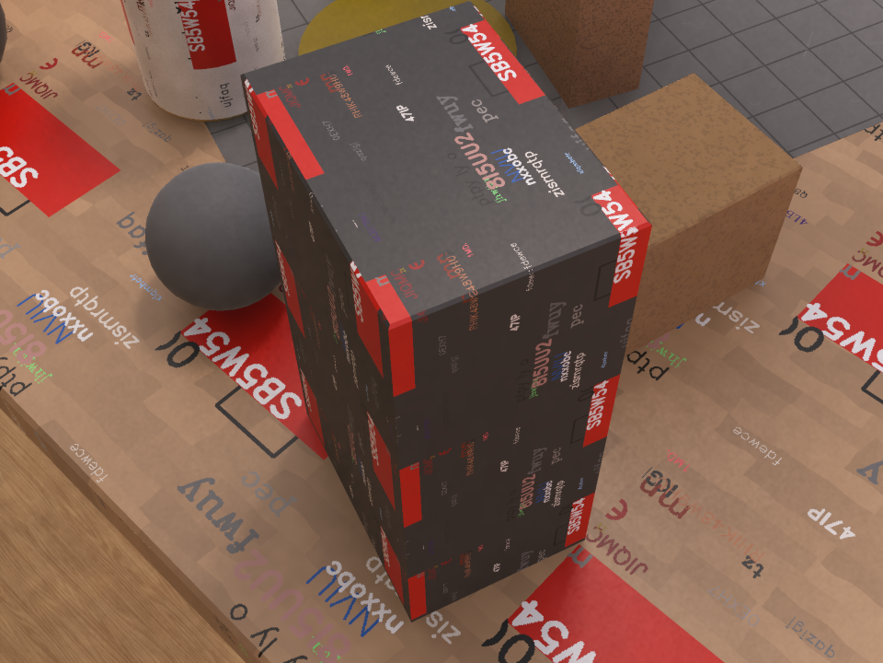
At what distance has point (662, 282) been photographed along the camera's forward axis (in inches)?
15.94

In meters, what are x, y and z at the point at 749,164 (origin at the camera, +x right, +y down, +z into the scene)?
(0.110, -0.060, 0.403)

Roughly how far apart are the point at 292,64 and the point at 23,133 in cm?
26.8

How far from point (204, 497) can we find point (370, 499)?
0.077 metres

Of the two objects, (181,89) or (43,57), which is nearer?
(181,89)

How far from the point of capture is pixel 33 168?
0.495 metres

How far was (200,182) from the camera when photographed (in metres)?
0.411

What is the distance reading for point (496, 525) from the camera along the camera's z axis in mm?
342

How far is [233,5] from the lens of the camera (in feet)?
1.519

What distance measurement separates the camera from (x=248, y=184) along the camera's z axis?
16.36 inches

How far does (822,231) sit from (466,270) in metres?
0.272

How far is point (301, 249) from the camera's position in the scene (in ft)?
0.983

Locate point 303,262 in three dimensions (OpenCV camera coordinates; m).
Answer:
(-0.037, -0.019, 0.304)

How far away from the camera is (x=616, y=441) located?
41.1 centimetres

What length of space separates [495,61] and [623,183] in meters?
0.122

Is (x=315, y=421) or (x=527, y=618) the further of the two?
(x=315, y=421)
